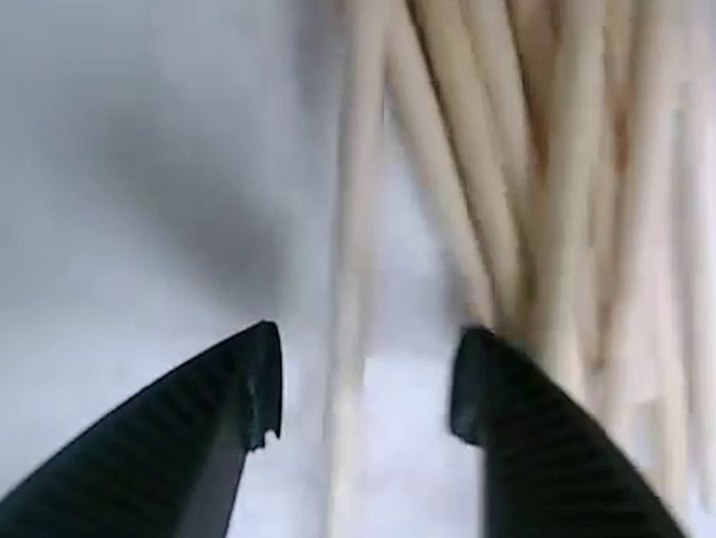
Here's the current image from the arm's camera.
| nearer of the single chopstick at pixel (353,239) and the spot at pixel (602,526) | the spot at pixel (602,526) |
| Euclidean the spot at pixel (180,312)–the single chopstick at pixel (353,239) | 0.031m |
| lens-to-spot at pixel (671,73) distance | 0.113m |
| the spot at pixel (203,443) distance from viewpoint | 0.099m |
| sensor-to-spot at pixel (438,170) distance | 0.118m |
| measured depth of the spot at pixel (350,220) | 0.118m |
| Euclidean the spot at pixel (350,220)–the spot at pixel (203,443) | 0.040m |
